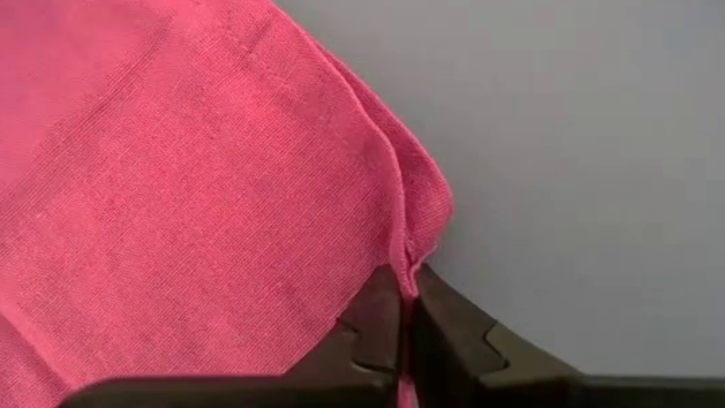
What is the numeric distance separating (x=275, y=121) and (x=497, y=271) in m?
0.071

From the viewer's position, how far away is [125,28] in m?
0.130

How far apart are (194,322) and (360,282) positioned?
1.86 inches

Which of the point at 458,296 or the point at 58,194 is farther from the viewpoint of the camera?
the point at 58,194

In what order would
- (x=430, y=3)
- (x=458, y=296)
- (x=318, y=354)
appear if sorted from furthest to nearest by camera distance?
(x=430, y=3) > (x=458, y=296) > (x=318, y=354)

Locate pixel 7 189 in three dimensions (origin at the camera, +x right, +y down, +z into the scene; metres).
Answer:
(-0.105, -0.004, 0.129)

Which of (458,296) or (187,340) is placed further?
(187,340)

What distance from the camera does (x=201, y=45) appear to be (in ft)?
0.414

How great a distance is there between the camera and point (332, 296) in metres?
0.117

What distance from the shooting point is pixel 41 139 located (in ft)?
0.424

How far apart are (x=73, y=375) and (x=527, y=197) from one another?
133 mm

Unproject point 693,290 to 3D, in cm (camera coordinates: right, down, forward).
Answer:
(7.9, 2.1, 10.3)

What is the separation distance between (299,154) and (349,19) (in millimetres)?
37

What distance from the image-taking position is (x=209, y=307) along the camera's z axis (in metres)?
0.120

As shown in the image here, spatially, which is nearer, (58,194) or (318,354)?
(318,354)

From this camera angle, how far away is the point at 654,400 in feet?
0.118

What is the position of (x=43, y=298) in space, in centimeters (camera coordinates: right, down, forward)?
(-9.2, 2.7, 12.6)

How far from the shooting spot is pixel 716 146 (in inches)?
4.15

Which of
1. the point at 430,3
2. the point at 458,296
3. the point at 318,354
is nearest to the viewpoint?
the point at 318,354

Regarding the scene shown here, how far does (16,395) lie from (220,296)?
0.068 m

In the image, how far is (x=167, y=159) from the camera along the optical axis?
12.5 centimetres

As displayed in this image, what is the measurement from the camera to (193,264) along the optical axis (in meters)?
0.122

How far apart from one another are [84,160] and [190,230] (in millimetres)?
39
